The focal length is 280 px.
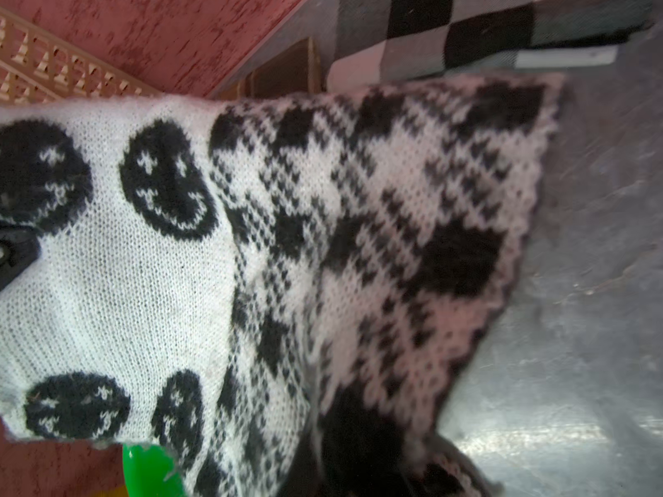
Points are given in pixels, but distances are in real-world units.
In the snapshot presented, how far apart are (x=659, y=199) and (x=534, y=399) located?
0.625ft

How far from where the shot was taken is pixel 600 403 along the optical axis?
228mm

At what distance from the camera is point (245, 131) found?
121 mm

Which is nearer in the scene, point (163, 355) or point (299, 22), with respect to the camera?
point (163, 355)

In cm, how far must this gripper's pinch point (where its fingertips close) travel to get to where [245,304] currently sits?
7.4

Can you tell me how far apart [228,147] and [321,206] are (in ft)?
0.202

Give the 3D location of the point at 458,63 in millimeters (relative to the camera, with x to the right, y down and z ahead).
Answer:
(134, -182, 286)

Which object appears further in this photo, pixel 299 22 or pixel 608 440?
pixel 299 22

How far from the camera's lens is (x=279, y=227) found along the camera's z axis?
0.397 ft

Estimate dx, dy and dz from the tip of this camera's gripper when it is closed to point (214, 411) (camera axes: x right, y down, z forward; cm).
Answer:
(-8.1, 5.0, 9.1)

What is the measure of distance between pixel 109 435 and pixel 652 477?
0.412 metres

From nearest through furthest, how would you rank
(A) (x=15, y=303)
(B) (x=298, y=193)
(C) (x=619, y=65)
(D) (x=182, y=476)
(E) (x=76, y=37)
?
(B) (x=298, y=193) → (A) (x=15, y=303) → (D) (x=182, y=476) → (C) (x=619, y=65) → (E) (x=76, y=37)

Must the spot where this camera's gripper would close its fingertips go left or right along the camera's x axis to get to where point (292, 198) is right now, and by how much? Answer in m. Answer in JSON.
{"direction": "left", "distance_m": 0.020}

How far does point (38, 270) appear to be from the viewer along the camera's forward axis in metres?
0.175

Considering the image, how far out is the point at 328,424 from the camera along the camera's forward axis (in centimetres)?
6.8

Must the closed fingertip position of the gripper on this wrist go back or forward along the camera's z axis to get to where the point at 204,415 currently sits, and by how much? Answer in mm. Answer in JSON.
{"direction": "forward", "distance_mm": 97}

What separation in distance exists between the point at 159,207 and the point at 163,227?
0.012 metres

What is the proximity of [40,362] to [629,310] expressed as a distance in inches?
17.24

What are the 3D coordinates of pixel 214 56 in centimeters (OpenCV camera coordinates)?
(-21.5, -33.2, 52.2)

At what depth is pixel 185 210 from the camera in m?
0.173

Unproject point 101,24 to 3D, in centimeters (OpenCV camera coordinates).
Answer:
(-34.9, -31.8, 43.6)

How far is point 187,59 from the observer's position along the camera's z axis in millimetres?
515

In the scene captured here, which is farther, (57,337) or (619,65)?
(619,65)

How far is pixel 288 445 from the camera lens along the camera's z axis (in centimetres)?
11.0

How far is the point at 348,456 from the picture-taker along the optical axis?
6.5cm

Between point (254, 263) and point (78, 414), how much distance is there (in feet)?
0.578

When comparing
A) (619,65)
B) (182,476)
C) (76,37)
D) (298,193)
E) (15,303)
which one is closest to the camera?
(298,193)
